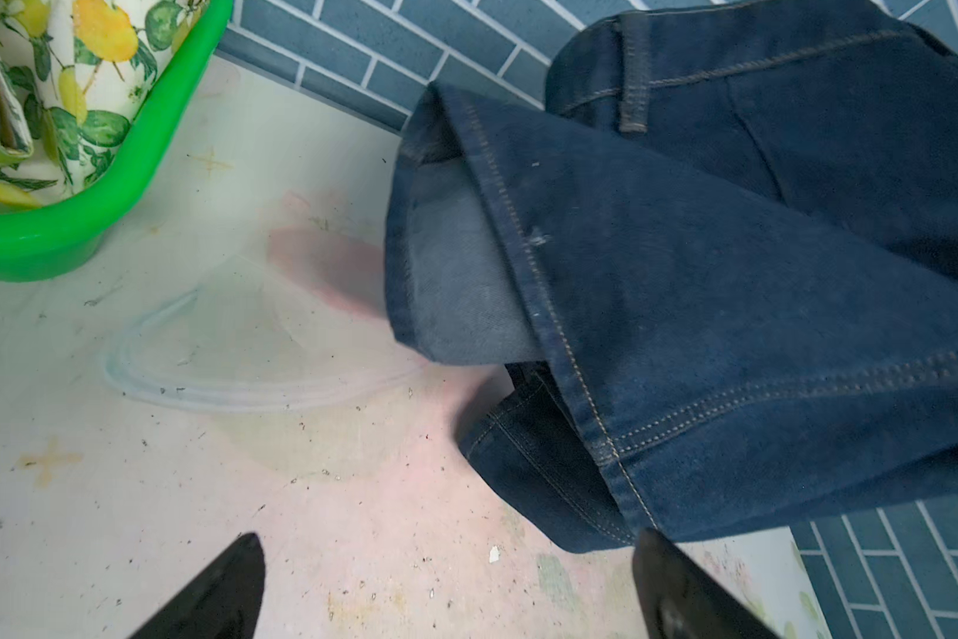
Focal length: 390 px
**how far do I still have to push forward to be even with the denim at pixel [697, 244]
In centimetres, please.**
10.2cm ahead.

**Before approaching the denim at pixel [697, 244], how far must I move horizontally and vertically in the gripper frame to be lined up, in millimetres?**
The gripper should go 108mm to the right and 32mm up.

